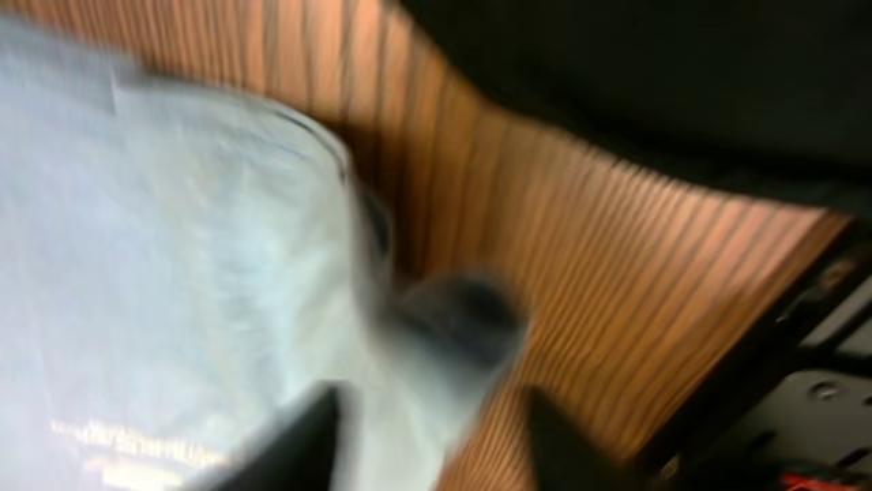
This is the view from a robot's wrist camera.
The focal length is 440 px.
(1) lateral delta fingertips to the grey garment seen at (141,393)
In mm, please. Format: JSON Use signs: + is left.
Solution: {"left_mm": 163}
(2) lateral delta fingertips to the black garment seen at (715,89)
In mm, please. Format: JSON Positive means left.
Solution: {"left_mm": -80}
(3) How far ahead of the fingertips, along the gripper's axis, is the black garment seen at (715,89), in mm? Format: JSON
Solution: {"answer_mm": 60}
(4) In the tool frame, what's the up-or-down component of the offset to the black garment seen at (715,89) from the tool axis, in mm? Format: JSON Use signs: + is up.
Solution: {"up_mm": 59}
